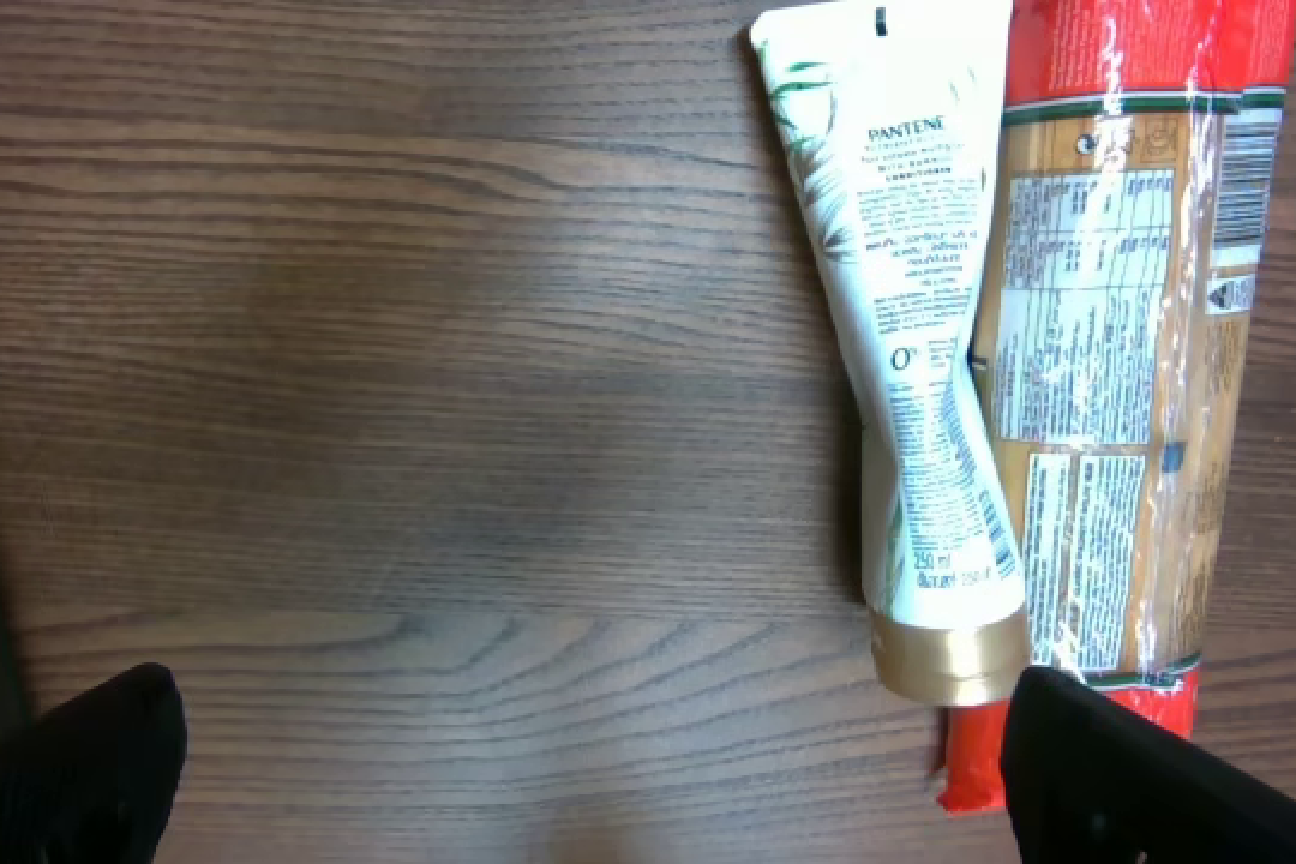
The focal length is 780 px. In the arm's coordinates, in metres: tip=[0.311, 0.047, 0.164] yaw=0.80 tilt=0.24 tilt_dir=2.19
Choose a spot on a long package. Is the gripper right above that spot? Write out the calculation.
Long package: at (1146, 82)
Spot straight below the gripper: (557, 423)
Offset right in the picture ≈ 0.166 m
Offset up in the picture ≈ 0.105 m
Picture right, in the arm's axes = (cos(yaw), sin(yaw)) = (cos(0.80), sin(0.80)) = (0.697, 0.717)
Picture up, in the arm's axes = (-sin(yaw), cos(yaw)) = (-0.717, 0.697)
Move = offset right × picture right + offset up × picture up = 0.166 × (0.697, 0.717) + 0.105 × (-0.717, 0.697) = (0.040, 0.192) m
Target = tip + move = (0.311, 0.047) + (0.040, 0.192) = (0.351, 0.239) m
Length of the move = √(0.040² + 0.192²) = 0.196 m
Lined up (within 0.02 m)? 0.196 ≥ 0.02, so no
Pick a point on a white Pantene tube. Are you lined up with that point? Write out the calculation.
White Pantene tube: at (884, 70)
Spot straight below the gripper: (557, 423)
Offset right in the picture ≈ 0.093 m
Offset up in the picture ≈ 0.108 m
Picture right, in the arm's axes = (cos(yaw), sin(yaw)) = (cos(0.80), sin(0.80)) = (0.697, 0.717)
Picture up, in the arm's axes = (-sin(yaw), cos(yaw)) = (-0.717, 0.697)
Move = offset right × picture right + offset up × picture up = 0.093 × (0.697, 0.717) + 0.108 × (-0.717, 0.697) = (-0.013, 0.142) m
Target = tip + move = (0.311, 0.047) + (-0.013, 0.142) = (0.298, 0.189) m
Length of the move = √((-0.013)² + 0.142²) = 0.143 m
Lined up (within 0.02 m)? 0.143 ≥ 0.02, so no
